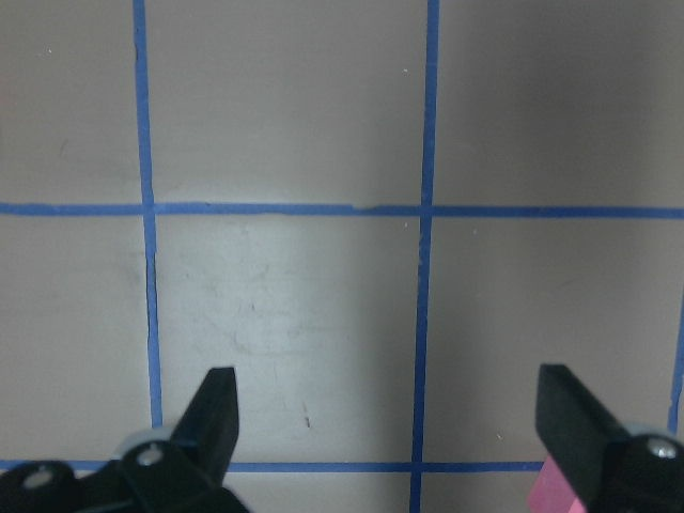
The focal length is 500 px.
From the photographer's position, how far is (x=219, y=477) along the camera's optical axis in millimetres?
120

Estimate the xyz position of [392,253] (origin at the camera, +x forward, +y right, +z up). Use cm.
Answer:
(43.4, 3.7, 0.1)

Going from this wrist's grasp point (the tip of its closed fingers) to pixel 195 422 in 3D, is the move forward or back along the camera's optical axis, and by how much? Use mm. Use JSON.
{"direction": "back", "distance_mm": 47}

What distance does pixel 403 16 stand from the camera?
1.329ft

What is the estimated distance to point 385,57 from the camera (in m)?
0.409

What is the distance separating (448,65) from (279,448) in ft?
1.204

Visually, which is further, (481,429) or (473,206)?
(481,429)

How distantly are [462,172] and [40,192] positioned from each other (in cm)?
35.7

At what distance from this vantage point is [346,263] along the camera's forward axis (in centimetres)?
43.4

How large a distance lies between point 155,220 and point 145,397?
0.524 feet

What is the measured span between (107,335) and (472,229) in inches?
13.11

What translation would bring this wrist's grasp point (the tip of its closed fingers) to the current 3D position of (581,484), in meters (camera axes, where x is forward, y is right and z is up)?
(-0.044, 0.042, -0.014)

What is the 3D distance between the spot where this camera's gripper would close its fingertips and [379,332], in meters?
0.287

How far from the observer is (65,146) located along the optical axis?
1.362 feet

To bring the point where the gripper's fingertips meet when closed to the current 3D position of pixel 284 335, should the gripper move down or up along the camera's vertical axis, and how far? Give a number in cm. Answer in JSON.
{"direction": "down", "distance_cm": 3.3}

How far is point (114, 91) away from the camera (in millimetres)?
409

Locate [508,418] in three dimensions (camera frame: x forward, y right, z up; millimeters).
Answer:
(458, 144, -150)

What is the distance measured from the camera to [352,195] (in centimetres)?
42.6

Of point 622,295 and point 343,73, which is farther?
point 622,295

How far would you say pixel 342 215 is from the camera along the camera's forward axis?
428 millimetres

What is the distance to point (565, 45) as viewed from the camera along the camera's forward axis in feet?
1.345

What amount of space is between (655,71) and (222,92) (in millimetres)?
359

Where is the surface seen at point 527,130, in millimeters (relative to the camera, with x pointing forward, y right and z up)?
(420, 149, 104)

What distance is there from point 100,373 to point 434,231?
1.053 ft

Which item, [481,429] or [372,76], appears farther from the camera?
[481,429]
